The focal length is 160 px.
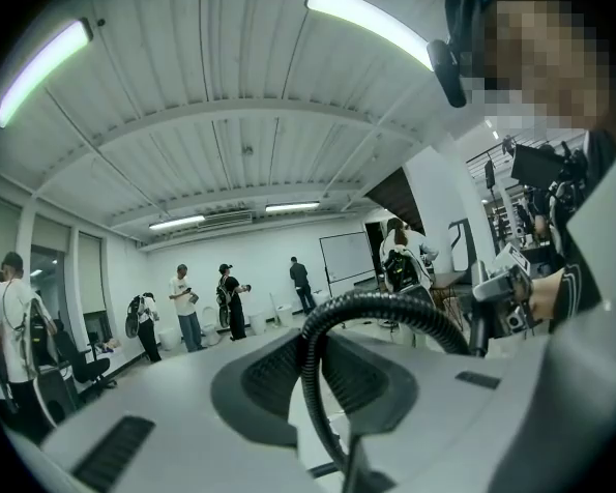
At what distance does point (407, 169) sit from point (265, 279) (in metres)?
3.863

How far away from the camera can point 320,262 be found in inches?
166.84

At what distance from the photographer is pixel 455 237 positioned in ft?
6.547

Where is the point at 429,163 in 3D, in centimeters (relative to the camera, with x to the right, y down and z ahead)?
(197.0, -139.1, 200.9)

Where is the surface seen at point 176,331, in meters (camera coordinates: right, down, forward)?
(-2.964, 1.884, 2.613)

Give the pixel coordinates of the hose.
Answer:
(375, 309)

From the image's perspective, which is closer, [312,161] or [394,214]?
[312,161]

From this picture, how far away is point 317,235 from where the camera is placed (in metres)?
4.385

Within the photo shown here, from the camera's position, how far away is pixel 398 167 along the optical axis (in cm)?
248.3

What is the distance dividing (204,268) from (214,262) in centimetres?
30.2

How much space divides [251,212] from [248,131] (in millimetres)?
2036

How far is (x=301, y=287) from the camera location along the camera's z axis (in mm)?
3756

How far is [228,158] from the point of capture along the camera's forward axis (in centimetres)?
183.0

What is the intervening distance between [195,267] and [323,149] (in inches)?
148.98

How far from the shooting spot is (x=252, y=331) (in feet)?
9.929

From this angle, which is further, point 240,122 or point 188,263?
point 188,263

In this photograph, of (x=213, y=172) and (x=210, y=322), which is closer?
(x=213, y=172)

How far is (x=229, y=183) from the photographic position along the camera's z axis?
2.361 m
